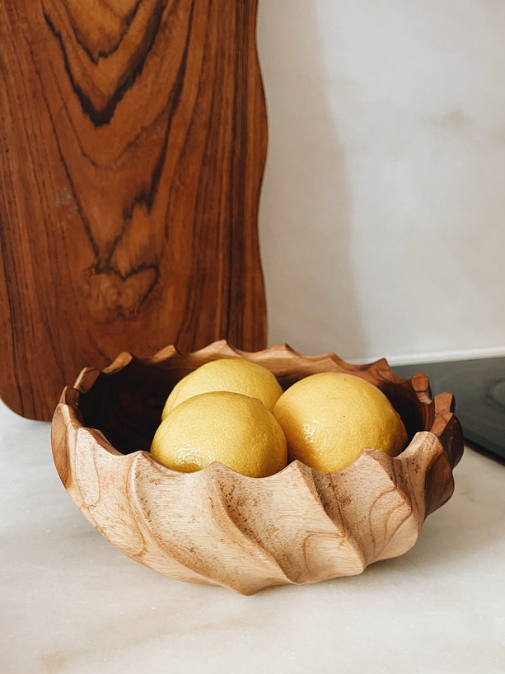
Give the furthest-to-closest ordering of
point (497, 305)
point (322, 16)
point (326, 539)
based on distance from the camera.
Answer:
point (497, 305), point (322, 16), point (326, 539)

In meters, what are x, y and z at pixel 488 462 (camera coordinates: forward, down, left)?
(0.74, 0.14, -0.27)

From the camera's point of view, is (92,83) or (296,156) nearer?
(92,83)

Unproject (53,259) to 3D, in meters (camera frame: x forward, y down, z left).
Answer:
(0.84, -0.10, 0.26)

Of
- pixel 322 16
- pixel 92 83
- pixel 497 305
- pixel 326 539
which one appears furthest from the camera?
pixel 497 305

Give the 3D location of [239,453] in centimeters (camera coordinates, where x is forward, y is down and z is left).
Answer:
(44, 8, 1)

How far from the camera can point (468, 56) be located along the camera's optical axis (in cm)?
111

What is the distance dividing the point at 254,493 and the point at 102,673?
0.15 metres

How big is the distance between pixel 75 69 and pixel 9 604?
0.66m

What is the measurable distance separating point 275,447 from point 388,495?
87mm

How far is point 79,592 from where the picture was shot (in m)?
0.48

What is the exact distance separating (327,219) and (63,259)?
44 cm

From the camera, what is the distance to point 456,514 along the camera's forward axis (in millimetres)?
613

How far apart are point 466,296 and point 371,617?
829 millimetres

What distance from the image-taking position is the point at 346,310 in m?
1.10

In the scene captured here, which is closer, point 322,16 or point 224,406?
point 224,406

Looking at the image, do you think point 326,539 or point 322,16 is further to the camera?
point 322,16

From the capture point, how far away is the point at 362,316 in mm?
1113

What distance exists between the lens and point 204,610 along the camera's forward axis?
46 cm

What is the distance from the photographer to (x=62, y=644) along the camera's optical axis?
1.39 ft

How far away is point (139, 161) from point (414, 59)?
51 centimetres

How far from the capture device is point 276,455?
46 cm

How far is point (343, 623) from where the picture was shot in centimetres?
45
